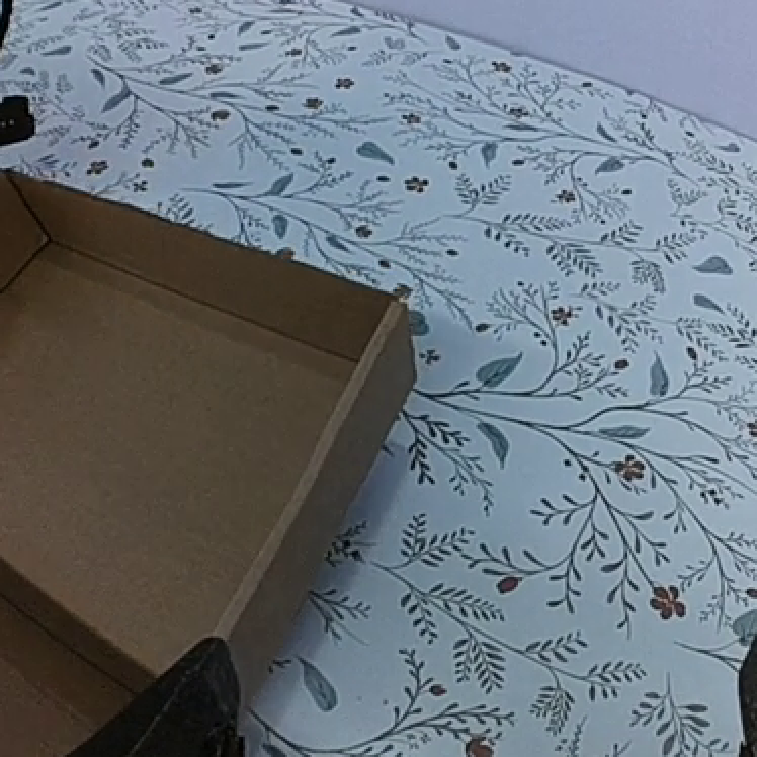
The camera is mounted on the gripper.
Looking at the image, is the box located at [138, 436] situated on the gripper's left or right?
Left.
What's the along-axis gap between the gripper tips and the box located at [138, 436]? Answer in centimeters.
19.1 cm.
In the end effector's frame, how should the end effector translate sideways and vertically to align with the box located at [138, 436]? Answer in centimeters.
Left: 16.6 cm, down: 9.1 cm.
